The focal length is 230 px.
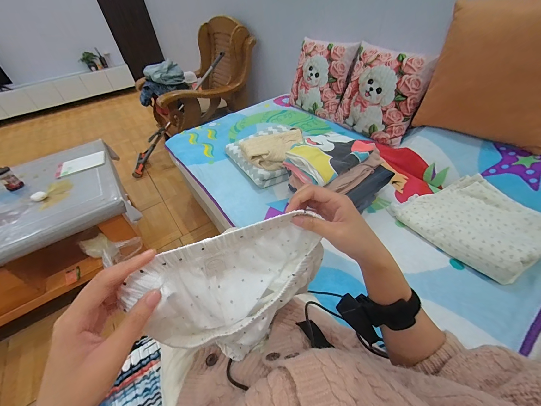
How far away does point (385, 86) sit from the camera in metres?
0.933

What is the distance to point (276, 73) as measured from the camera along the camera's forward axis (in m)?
1.750

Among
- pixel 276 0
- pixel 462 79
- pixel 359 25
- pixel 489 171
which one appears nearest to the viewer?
pixel 489 171

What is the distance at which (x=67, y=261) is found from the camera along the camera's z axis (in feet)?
3.400

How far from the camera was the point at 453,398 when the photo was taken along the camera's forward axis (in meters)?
0.207

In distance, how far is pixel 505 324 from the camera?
504 mm

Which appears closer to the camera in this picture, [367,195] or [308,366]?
[308,366]

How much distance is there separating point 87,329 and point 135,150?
2392 mm

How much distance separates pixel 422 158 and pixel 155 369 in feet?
3.318

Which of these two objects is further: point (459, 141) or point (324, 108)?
point (324, 108)

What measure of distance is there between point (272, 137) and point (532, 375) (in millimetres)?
900

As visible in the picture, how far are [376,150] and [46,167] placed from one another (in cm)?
148.3

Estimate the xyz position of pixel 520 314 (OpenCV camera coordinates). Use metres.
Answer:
(0.550, 0.244, 0.515)

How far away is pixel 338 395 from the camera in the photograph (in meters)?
0.252

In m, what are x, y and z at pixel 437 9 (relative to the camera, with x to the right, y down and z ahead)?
(0.517, -0.597, 0.724)

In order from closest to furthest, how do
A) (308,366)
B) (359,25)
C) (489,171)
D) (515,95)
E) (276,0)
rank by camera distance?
(308,366)
(515,95)
(489,171)
(359,25)
(276,0)

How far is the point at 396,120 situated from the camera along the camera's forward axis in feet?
3.125

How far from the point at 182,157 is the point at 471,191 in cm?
117.7

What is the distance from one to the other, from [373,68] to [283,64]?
35.13 inches

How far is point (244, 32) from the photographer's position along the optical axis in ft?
5.118

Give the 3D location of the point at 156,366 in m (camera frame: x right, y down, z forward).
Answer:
(-0.250, 0.358, 0.513)

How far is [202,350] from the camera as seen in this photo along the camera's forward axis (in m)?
0.420

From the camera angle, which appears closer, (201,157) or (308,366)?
(308,366)
